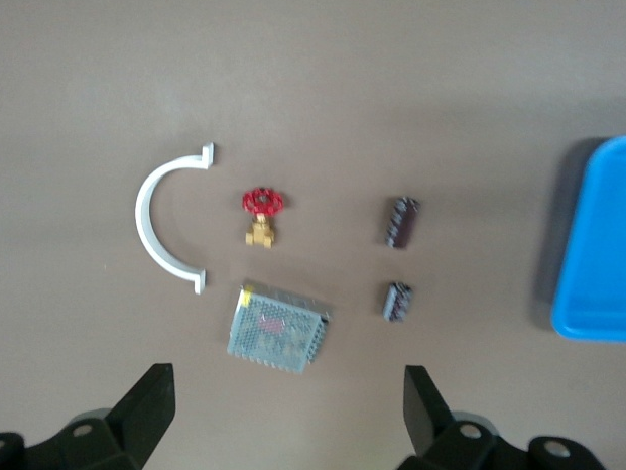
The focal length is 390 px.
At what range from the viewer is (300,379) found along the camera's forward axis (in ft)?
1.96

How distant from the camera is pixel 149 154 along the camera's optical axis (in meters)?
0.50

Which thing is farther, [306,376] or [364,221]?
[306,376]

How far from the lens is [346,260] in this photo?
534 mm

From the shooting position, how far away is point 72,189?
522 millimetres

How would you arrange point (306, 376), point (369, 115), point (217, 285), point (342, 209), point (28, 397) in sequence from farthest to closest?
point (28, 397) > point (306, 376) > point (217, 285) > point (342, 209) > point (369, 115)

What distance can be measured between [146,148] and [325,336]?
1.163 ft

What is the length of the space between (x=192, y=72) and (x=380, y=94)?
0.747 ft

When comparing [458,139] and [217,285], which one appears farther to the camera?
[217,285]

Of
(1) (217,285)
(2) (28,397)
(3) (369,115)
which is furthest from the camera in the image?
(2) (28,397)

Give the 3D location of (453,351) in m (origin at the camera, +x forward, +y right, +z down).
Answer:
(0.569, 0.205, 0.171)

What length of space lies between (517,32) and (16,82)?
601 millimetres

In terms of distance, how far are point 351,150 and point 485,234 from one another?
0.683 feet

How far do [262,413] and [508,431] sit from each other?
1.280ft

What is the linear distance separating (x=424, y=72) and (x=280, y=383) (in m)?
0.48

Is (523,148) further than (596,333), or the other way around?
(596,333)

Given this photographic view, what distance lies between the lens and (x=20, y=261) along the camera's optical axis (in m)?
0.56

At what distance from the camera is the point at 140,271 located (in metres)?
0.56

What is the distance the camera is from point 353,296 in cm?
55.0

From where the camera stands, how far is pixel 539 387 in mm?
579

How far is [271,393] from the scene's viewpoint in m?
0.61

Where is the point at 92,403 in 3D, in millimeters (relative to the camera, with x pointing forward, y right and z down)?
(633, -362, 277)

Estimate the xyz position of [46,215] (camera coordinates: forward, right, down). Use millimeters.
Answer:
(536, -368, -27)
